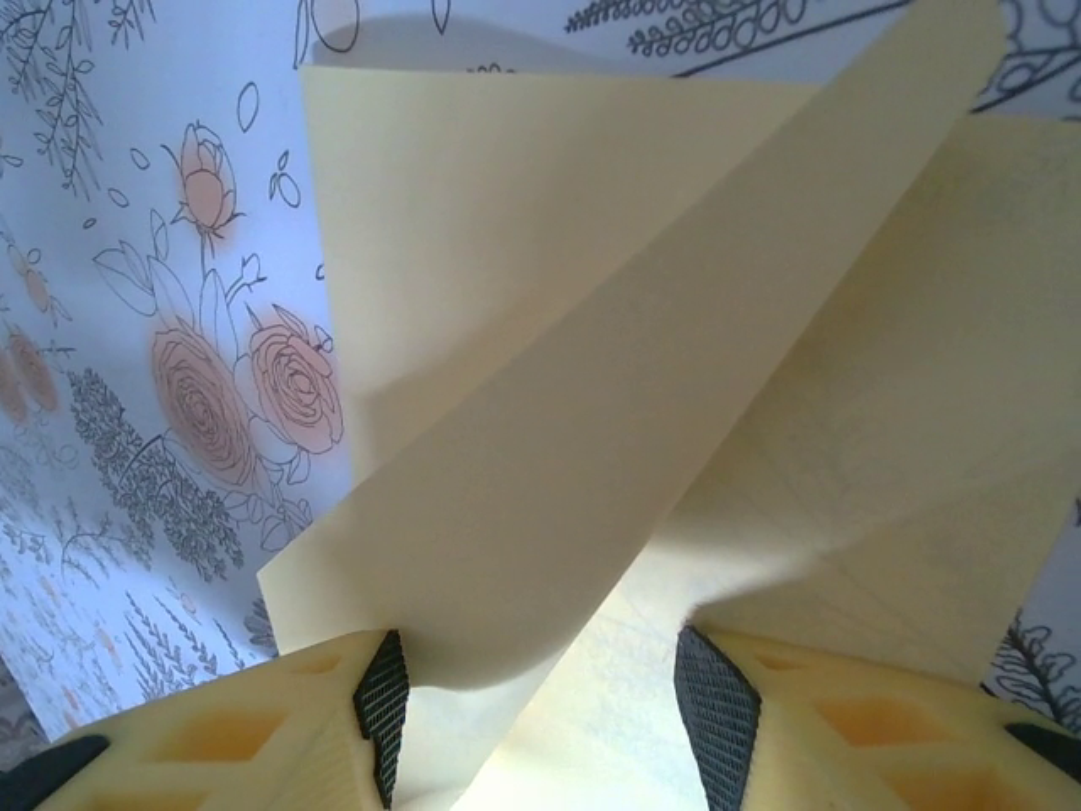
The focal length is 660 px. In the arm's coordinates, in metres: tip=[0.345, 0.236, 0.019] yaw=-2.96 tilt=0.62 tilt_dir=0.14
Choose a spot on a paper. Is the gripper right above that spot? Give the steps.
Paper: pixel (651, 296)
Going straight down, the gripper lands at: (557, 652)
Gap right in the picture ≈ 0.012 m
Gap up in the picture ≈ 0.053 m
Picture right, in the arm's axes = (cos(yaw), sin(yaw)) = (cos(-2.96), sin(-2.96)) = (-0.984, -0.181)
Picture up, in the arm's axes = (-sin(yaw), cos(yaw)) = (0.181, -0.984)
Move = gap right × picture right + gap up × picture up = 0.012 × (-0.984, -0.181) + 0.053 × (0.181, -0.984) = (-0.002, -0.054) m
Target = tip + move = (0.345, 0.236) + (-0.002, -0.054) = (0.343, 0.182) m
Distance to move = √((-0.002)² + (-0.054)²) = 0.054 m
Lined up (within 0.02 m)? 0.054 ≥ 0.02, so no
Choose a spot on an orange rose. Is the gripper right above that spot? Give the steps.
Orange rose: pixel (205, 409)
Going straight down, the gripper lands at: (557, 652)
Gap right in the picture ≈ -0.102 m
Gap up in the picture ≈ 0.010 m
Picture right, in the arm's axes = (cos(yaw), sin(yaw)) = (cos(-2.96), sin(-2.96)) = (-0.984, -0.181)
Picture up, in the arm's axes = (-sin(yaw), cos(yaw)) = (0.181, -0.984)
Move = gap right × picture right + gap up × picture up = -0.102 × (-0.984, -0.181) + 0.010 × (0.181, -0.984) = (0.102, 0.009) m
Target = tip + move = (0.345, 0.236) + (0.102, 0.009) = (0.447, 0.245) m
Distance to move = √(0.102² + 0.009²) = 0.102 m
Lined up (within 0.02 m)? 0.102 ≥ 0.02, so no
